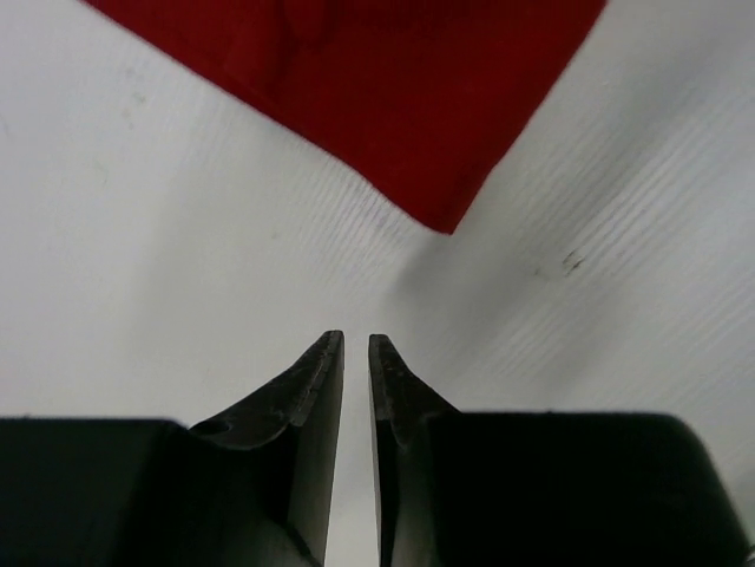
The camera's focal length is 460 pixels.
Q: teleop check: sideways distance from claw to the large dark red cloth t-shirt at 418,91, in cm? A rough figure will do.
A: Right: 2 centimeters.
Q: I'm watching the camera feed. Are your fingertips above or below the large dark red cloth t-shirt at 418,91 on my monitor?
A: Below.
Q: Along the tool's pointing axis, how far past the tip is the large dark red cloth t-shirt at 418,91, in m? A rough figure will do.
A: 0.08 meters.
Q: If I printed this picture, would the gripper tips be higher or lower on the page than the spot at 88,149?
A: Lower.
